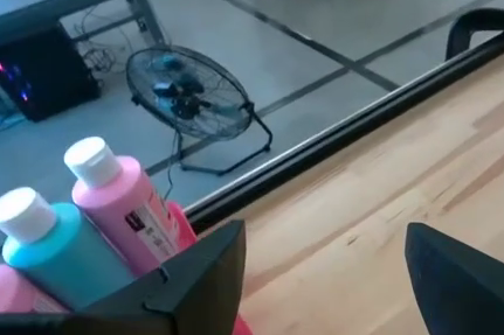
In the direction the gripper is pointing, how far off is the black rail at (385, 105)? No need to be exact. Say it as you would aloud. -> three hundred seventy millimetres
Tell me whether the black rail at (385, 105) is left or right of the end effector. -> right
